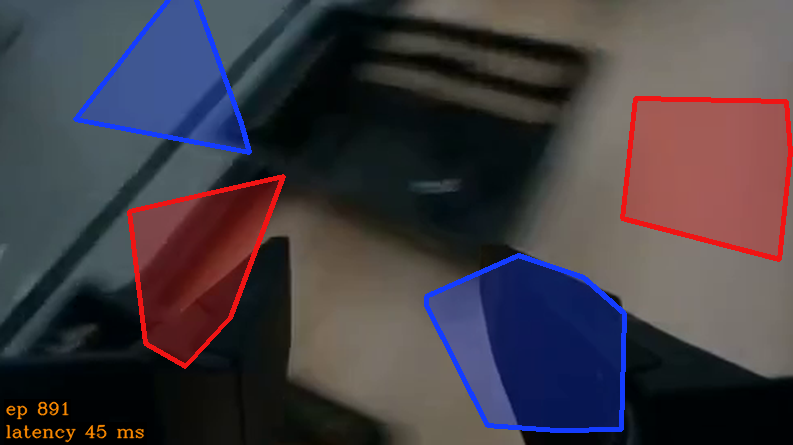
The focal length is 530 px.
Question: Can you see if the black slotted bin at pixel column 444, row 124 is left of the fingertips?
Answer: nope

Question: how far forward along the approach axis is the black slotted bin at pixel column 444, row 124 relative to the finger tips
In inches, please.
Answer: approximately 7.4 inches

